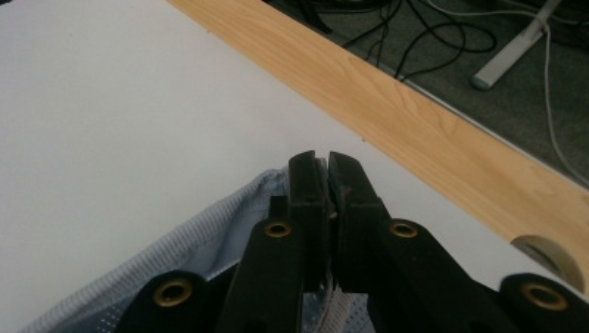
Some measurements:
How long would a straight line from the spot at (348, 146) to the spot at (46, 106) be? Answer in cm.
26.0 cm
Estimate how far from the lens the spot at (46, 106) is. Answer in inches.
10.6 in
